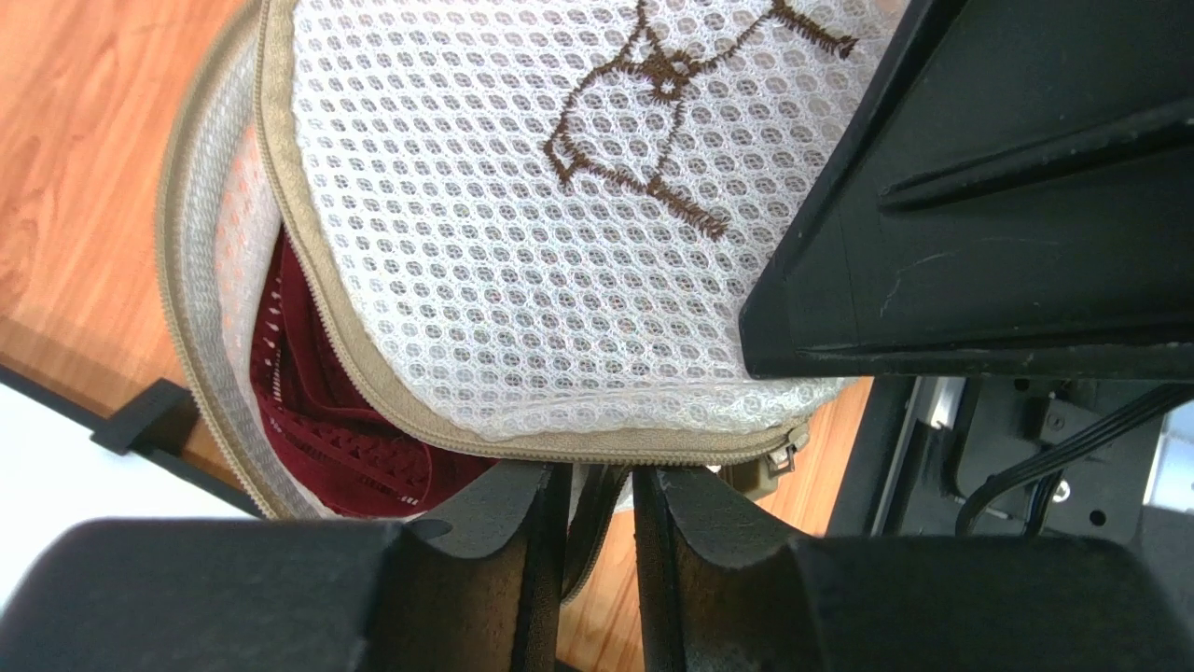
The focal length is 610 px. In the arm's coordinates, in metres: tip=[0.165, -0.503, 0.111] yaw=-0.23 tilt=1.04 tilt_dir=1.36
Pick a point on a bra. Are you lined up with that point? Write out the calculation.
Bra: at (351, 434)
Spot straight below the gripper: (602, 419)
Offset right in the picture: about -0.060 m
Offset up in the picture: about -0.005 m
Picture right, in the arm's axes = (cos(yaw), sin(yaw)) = (cos(-0.23), sin(-0.23)) = (0.974, -0.228)
Picture up, in the arm's axes = (-sin(yaw), cos(yaw)) = (0.228, 0.974)
Move = offset right * picture right + offset up * picture up = -0.060 * (0.974, -0.228) + (-0.005) * (0.228, 0.974) = (-0.060, 0.009) m
New position = tip + move = (0.165, -0.503) + (-0.060, 0.009) = (0.105, -0.494) m
Length of the move = sqrt((-0.060)^2 + 0.009^2) = 0.061 m
Lined up (within 0.02 m)? 0.061 >= 0.02, so no
